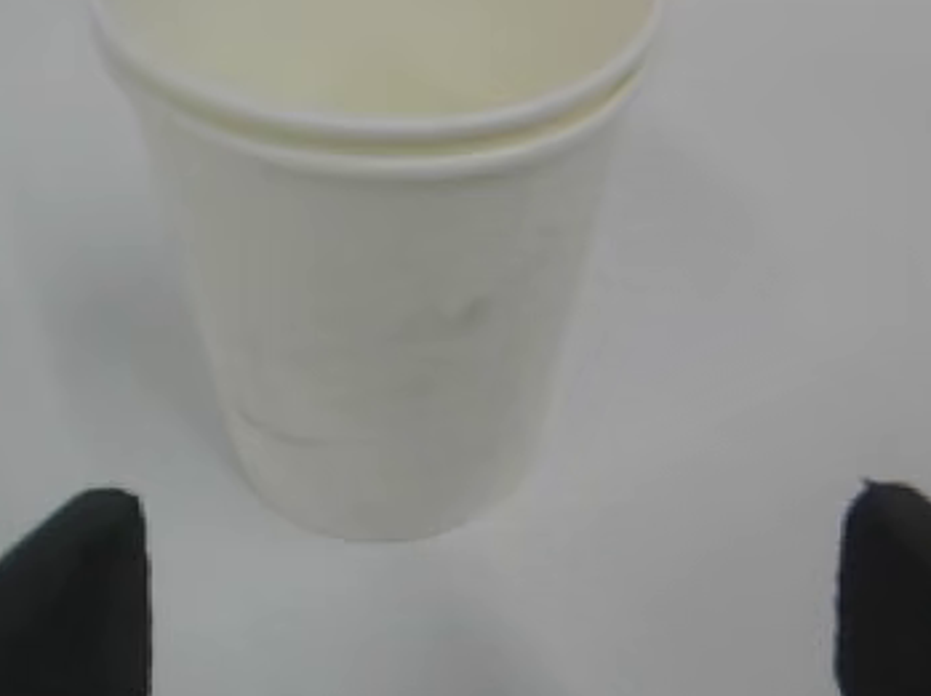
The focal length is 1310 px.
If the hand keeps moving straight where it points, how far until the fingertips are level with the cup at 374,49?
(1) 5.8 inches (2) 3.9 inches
2
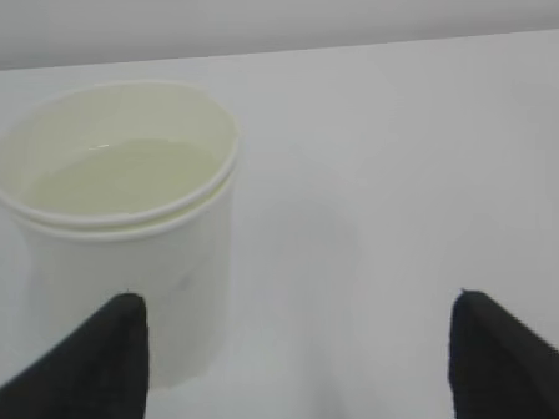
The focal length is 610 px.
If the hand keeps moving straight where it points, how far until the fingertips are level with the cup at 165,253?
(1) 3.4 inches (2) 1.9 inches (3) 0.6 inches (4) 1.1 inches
2
